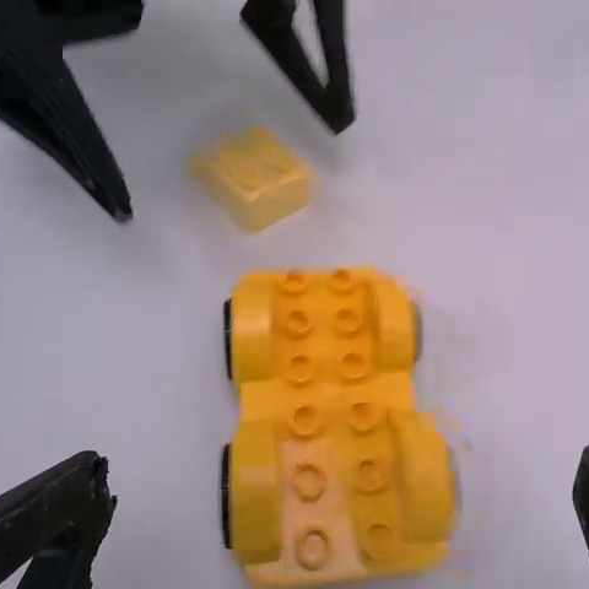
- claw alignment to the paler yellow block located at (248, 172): left by 4 cm; up by 4 cm
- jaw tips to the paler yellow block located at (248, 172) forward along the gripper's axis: 12 cm
